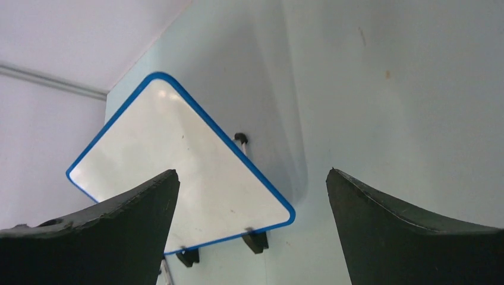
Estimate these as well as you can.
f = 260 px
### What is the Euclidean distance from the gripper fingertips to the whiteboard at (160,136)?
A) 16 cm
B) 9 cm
A)

